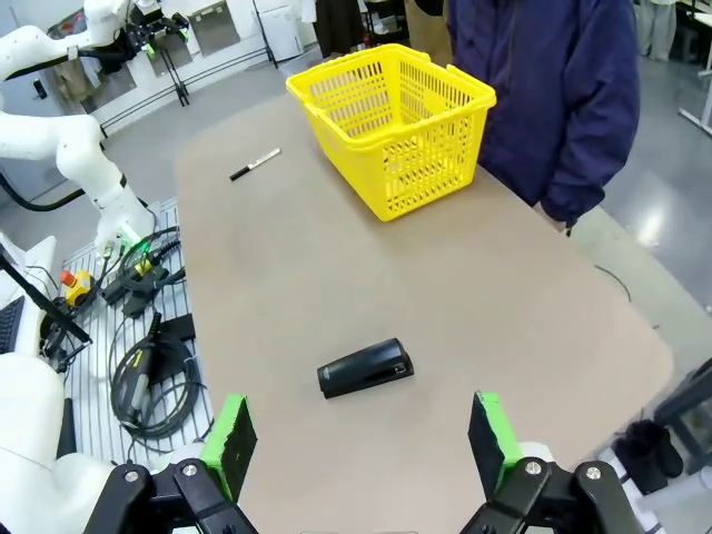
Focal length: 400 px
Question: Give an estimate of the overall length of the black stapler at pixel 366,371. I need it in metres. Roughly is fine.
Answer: I'd put the black stapler at pixel 366,371 at 0.11 m.

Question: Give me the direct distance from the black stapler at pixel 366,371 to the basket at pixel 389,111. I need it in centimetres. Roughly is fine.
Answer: Estimated: 62 cm.

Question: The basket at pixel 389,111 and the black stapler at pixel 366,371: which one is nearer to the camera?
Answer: Looks like the black stapler.

